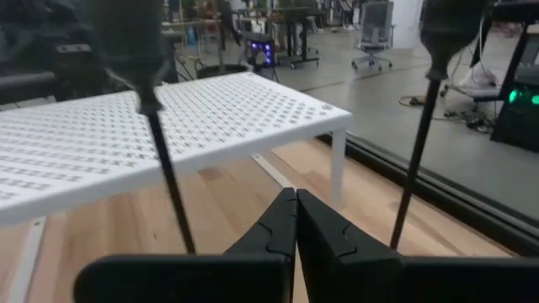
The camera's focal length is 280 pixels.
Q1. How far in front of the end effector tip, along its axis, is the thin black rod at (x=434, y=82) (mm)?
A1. 52 mm

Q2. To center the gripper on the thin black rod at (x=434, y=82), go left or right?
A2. right

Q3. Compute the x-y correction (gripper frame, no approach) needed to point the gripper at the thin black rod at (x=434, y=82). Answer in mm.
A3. right 76 mm and up 40 mm

